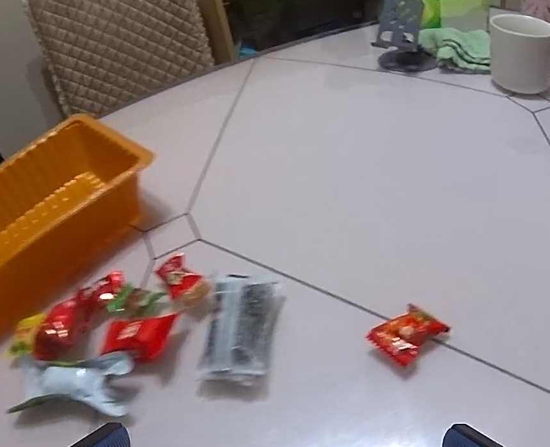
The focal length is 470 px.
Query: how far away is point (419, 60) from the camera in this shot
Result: ~64.1 cm
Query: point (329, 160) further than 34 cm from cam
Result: yes
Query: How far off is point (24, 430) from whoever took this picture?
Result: ~31.2 cm
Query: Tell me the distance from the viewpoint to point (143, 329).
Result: ~32.3 cm
